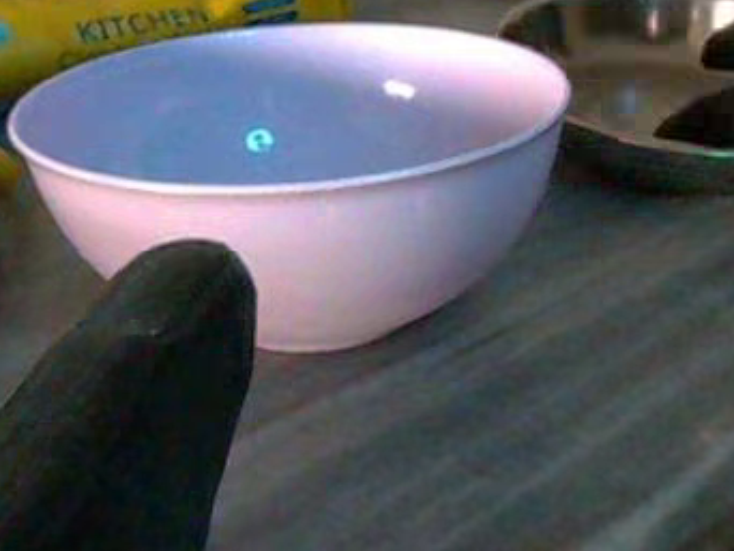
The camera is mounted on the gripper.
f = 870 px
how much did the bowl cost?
i can't tell what it cost from a photo.
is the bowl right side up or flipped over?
right side up
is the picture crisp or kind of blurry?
kind of blurry
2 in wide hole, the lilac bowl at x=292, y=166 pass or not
no
